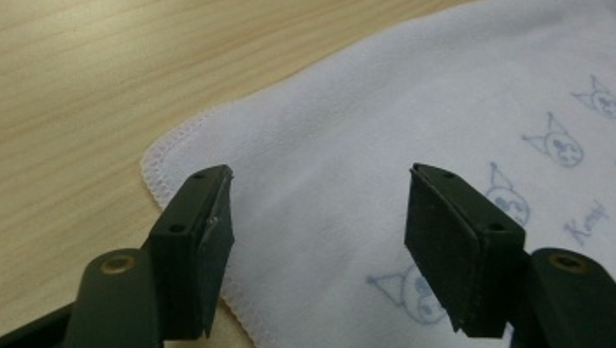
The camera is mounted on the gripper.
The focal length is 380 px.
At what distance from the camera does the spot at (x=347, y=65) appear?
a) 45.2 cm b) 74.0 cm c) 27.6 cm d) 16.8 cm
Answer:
d)
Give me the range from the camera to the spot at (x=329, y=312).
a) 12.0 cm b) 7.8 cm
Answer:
a)
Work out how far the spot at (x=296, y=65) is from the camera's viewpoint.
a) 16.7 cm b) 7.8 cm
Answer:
a)
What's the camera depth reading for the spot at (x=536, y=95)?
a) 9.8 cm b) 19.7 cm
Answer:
b)
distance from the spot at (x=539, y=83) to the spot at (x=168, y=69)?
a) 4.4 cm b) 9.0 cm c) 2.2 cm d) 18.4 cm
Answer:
d)
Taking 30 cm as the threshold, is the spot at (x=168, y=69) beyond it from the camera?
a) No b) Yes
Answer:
a)
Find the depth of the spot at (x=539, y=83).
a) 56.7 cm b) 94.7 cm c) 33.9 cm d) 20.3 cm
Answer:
d)
